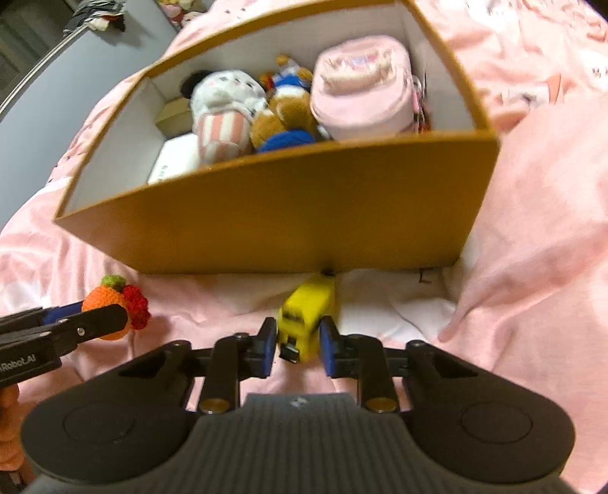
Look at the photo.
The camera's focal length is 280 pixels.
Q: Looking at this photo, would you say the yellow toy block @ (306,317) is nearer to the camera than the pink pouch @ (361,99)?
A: Yes.
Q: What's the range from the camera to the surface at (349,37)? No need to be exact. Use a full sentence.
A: From where the picture was taken, the surface at (349,37) is about 218 millimeters away.
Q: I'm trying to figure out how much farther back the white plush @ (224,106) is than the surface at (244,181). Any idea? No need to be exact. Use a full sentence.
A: Seen from the camera, the white plush @ (224,106) lies further off than the surface at (244,181) by about 119 millimeters.
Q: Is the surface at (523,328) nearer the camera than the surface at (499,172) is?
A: Yes.
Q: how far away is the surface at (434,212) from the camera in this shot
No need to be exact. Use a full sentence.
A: Along the camera's viewing axis, the surface at (434,212) is 131 millimeters out.
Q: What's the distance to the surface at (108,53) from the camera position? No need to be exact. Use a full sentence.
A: Relative to the camera, the surface at (108,53) sits at a depth of 1078 millimeters.
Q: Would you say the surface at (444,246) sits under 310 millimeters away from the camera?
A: Yes.
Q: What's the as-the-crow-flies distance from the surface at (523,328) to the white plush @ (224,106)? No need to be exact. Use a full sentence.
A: The surface at (523,328) and the white plush @ (224,106) sit about 294 millimeters from each other.
